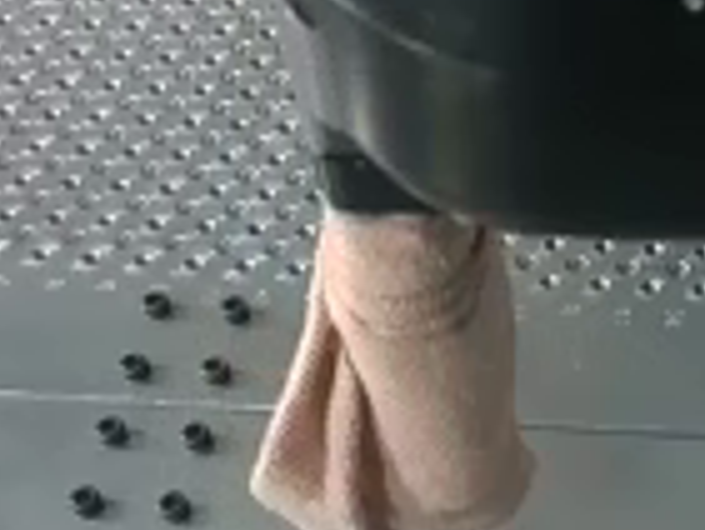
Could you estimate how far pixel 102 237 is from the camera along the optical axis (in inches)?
25.06

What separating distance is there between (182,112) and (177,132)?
1.2 centimetres

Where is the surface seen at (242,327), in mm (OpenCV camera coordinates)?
(-41, 24, 595)

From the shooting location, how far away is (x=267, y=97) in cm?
68.2

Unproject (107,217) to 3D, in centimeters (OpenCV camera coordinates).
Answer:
(-9.6, -1.8, 64.4)

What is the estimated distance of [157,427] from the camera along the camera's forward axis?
0.57 metres

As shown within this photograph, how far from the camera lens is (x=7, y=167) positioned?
2.202ft

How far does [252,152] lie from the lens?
66.0 centimetres

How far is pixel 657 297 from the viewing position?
577 millimetres

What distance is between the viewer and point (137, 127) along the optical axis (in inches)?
26.78

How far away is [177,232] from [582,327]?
0.17 m

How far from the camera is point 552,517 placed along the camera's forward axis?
1.692ft

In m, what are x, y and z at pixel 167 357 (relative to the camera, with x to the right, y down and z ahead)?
(-0.068, 0.035, 0.589)

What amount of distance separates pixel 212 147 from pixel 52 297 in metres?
0.10

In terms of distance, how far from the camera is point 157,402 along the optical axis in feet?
1.88
